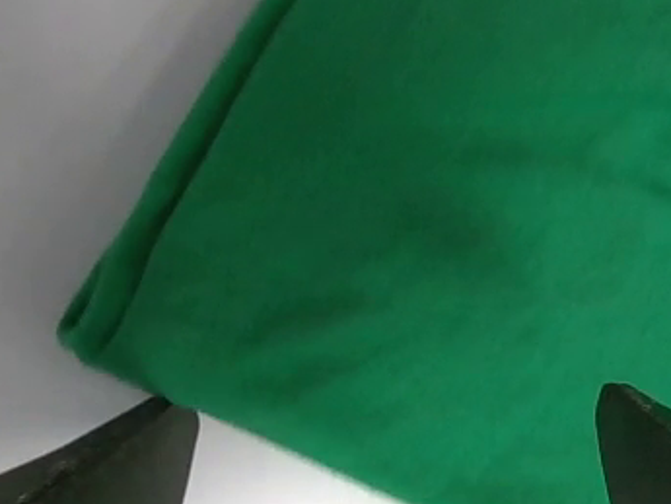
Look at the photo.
<question>How far away from the viewer does the spot at pixel (203, 80) sit? Answer in centimeters. Write numbers in words.</question>
<answer>Thirteen centimetres.</answer>
<question>Checking: how far is the spot at pixel (14, 359) from my camera right now? Answer in centimeters. Write numbers in words.</question>
<answer>Fourteen centimetres.</answer>
<question>Less than 8 centimetres from the camera: is that where the spot at pixel (489, 88) is?</question>
<answer>No.</answer>
<question>How far does the camera sit from the spot at pixel (374, 146)? Answer in centimeters. Write numbers in words.</question>
<answer>Fifteen centimetres.</answer>
<question>Work out which of the spot at pixel (61, 226) and the spot at pixel (347, 362) is closer to the camera.</question>
<answer>The spot at pixel (61, 226).</answer>
